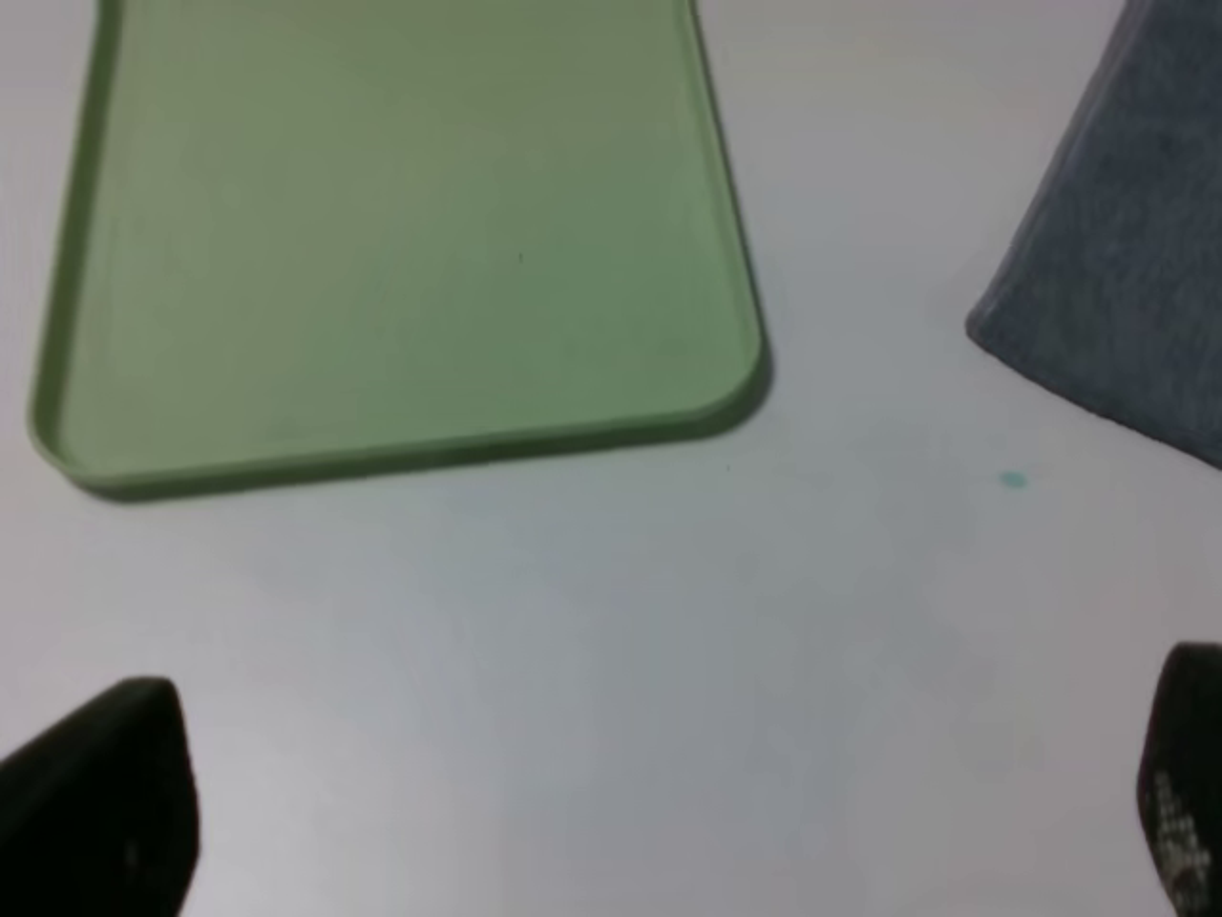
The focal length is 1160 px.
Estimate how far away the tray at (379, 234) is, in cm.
41.8
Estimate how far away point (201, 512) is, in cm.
37.9
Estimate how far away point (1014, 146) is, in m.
0.444
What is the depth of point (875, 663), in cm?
34.7
